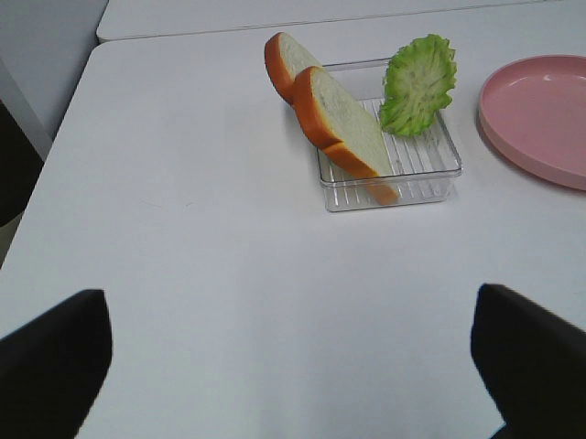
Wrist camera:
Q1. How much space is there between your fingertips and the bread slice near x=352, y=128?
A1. 34.0 cm.

